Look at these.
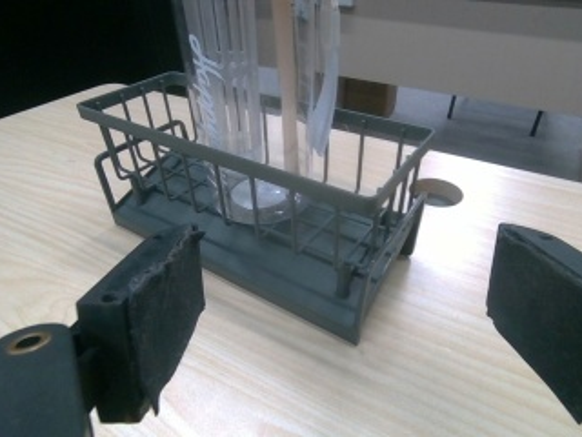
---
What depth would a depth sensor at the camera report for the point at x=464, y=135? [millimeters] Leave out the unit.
1893
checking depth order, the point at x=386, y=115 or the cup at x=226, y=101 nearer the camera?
cup at x=226, y=101
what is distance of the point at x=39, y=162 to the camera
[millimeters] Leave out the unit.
435
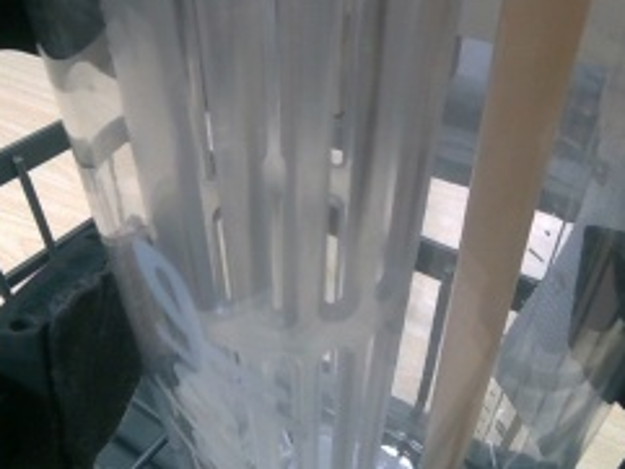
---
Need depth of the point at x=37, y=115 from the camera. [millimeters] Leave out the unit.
388
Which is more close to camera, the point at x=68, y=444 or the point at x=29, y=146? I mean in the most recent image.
point at x=68, y=444
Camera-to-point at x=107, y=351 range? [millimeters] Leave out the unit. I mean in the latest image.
79
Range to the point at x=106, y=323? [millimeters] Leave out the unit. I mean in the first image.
65
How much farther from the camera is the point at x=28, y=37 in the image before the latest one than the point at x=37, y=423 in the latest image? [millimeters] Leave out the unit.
929
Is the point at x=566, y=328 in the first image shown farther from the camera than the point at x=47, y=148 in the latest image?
no
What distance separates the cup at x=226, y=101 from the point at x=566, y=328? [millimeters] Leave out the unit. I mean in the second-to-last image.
189
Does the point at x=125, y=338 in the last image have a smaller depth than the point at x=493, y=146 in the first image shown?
yes
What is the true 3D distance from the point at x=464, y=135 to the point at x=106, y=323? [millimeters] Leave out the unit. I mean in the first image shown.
2073
